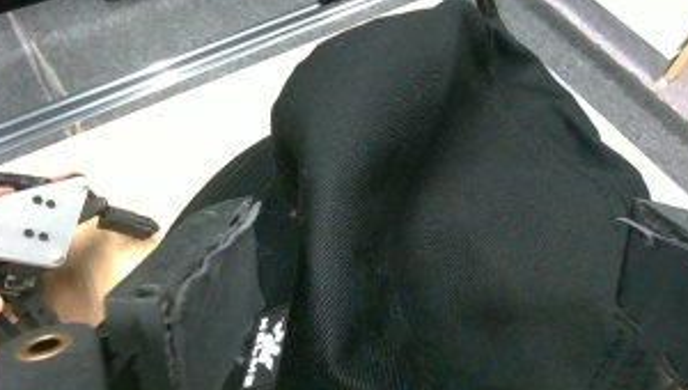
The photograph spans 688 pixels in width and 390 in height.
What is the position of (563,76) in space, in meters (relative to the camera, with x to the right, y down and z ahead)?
(0.634, -0.342, 1.384)

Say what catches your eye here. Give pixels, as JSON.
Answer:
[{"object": "crown", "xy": [462, 205]}]

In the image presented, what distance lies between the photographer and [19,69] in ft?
4.42

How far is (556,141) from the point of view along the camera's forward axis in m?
0.17

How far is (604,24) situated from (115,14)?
1453 millimetres

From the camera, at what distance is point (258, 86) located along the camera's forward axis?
1.720 feet

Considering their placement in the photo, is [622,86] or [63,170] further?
[622,86]

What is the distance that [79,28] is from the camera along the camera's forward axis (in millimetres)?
1435

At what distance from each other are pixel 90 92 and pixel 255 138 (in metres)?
0.98

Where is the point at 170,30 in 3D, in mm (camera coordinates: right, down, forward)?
(-480, -459, 1449)

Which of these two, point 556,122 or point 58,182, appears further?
point 58,182

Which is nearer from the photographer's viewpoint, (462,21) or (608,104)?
(462,21)

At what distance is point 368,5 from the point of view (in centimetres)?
154.1

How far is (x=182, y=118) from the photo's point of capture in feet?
1.64

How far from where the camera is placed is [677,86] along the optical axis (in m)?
1.36

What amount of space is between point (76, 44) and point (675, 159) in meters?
1.62

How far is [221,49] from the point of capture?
1403 mm

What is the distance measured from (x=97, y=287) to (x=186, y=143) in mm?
150
